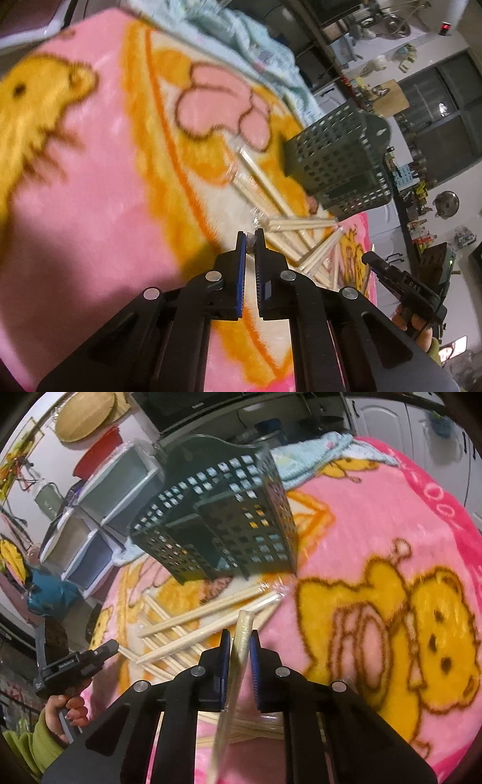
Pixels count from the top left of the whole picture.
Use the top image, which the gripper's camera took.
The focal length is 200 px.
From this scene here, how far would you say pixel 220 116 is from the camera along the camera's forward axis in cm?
20.0

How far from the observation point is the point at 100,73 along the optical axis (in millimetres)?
108

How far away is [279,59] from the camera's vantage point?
325mm

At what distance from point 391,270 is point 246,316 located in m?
0.215

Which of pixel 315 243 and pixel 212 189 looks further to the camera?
pixel 315 243

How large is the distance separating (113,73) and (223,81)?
15.2 cm

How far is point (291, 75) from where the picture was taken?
35.0 centimetres

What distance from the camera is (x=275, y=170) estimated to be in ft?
0.788

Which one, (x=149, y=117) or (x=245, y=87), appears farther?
(x=245, y=87)

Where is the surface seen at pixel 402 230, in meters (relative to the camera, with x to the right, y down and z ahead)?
(1.211, 0.272, 1.109)

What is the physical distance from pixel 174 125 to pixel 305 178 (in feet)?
0.610

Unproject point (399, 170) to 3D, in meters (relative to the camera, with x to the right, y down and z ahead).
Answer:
(1.555, -0.237, 1.477)

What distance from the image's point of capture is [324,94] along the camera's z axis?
129.7cm

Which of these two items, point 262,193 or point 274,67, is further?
point 274,67

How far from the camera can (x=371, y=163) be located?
21.4cm

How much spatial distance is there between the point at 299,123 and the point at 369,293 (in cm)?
46.3

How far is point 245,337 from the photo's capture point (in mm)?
124
